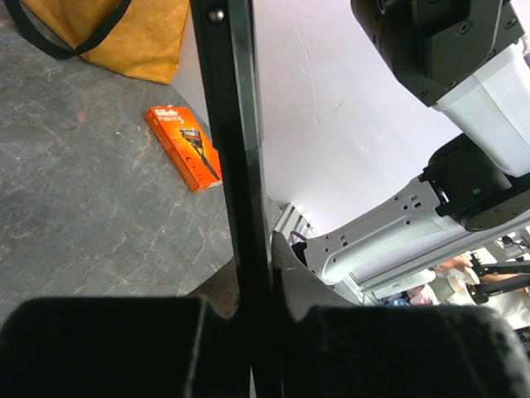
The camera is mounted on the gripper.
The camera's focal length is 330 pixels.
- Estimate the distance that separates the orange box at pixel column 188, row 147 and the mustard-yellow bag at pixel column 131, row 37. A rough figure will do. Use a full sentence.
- The mustard-yellow bag at pixel column 131, row 37 lies at a distance from the orange box at pixel column 188, row 147 of about 0.21 meters.
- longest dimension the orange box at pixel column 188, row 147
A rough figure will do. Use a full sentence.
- The real-world length of the orange box at pixel column 188, row 147 comes to approximately 0.18 meters.
